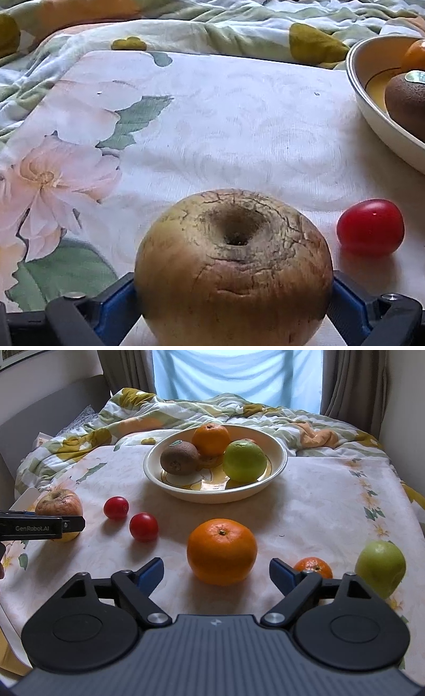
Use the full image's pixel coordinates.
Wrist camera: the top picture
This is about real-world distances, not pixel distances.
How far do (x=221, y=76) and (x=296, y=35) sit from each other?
0.431 metres

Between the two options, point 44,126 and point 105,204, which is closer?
point 105,204

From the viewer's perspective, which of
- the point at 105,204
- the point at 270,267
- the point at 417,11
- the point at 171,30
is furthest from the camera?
the point at 417,11

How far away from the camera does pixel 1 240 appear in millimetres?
189

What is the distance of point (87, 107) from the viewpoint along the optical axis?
0.912 ft

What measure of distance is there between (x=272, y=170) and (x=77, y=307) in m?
0.155

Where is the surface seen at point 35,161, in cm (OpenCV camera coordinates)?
(-11.5, -0.9, 23.5)

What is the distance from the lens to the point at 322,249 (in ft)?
0.394

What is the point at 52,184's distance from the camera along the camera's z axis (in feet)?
0.719

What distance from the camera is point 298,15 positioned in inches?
34.71

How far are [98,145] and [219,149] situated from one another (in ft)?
0.260

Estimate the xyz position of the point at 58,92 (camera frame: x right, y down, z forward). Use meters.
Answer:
(-0.123, -0.065, 0.289)

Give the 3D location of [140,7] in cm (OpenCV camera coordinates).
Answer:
(-16.2, -36.5, 79.0)

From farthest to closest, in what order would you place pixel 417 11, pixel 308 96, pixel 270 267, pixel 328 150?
pixel 417 11 > pixel 308 96 > pixel 328 150 > pixel 270 267

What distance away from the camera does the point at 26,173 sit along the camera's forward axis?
0.743 ft

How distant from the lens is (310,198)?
212 mm

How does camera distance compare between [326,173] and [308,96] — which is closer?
[326,173]

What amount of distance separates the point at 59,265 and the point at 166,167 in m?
0.085

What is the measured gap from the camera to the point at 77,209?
20.6cm

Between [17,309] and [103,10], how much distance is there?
750 mm

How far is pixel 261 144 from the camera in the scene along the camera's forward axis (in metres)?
0.245

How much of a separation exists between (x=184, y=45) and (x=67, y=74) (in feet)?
1.320
